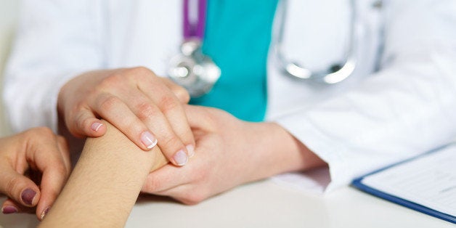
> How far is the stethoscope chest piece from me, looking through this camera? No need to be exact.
roughly 29 inches
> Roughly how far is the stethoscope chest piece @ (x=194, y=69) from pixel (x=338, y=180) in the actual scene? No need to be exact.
roughly 7 inches
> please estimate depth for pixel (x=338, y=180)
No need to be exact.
roughly 25 inches
